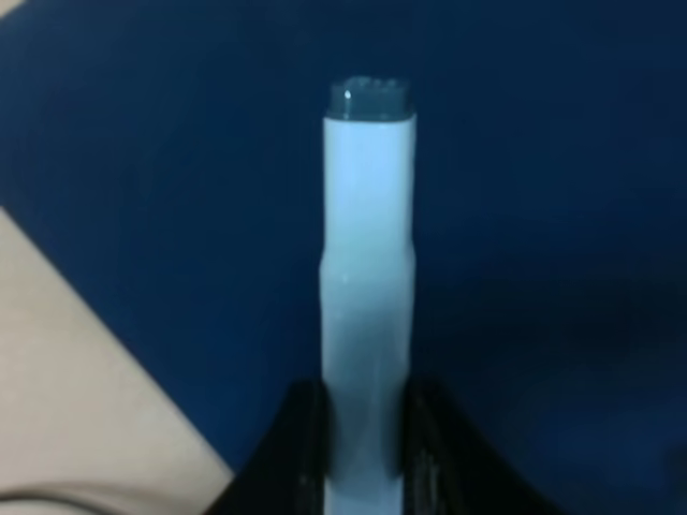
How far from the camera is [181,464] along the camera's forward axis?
17.1 cm

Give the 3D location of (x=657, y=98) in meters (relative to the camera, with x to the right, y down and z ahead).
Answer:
(0.073, -0.037, 0.155)

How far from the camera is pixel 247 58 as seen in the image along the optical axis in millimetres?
137

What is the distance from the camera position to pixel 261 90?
13.9cm

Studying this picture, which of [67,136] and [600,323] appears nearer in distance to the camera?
[67,136]

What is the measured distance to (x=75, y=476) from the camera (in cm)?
16.7

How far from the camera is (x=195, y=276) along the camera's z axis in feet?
0.490

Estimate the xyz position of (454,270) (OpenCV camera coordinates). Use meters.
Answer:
(0.026, 0.003, 0.159)

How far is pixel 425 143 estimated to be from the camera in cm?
15.0

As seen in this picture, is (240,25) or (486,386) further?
(486,386)

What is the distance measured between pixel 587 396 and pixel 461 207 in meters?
0.063

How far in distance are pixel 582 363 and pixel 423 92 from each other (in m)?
0.082

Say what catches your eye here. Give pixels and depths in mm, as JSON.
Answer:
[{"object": "pen", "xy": [365, 237], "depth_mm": 100}]

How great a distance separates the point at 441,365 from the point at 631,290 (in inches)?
2.05

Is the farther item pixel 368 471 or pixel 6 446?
pixel 6 446

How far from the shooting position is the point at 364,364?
10.6 cm

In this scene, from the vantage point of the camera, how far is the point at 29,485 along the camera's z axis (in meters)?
0.166

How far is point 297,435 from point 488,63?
96mm
